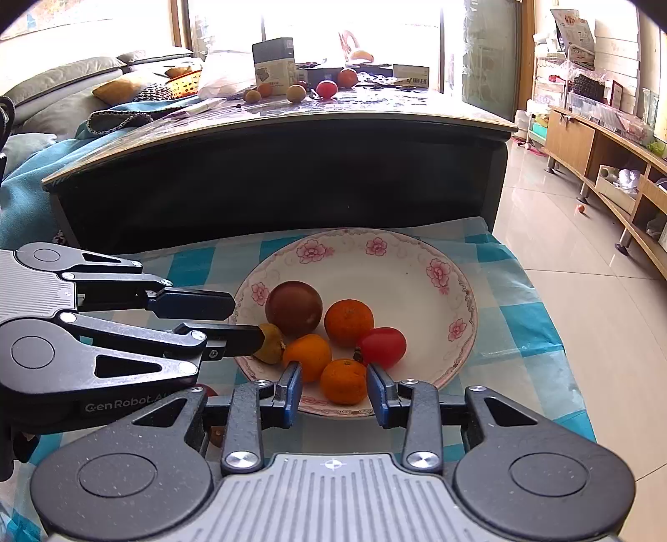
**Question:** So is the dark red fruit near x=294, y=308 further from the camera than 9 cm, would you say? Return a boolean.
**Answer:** true

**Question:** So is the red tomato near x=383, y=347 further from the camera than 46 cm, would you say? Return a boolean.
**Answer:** false

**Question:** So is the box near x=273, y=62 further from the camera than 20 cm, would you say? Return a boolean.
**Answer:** true

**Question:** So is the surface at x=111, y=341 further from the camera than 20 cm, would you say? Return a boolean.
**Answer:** false

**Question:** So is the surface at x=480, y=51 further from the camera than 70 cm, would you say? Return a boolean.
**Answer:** true

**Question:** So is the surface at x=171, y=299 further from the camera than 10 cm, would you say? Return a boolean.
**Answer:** true

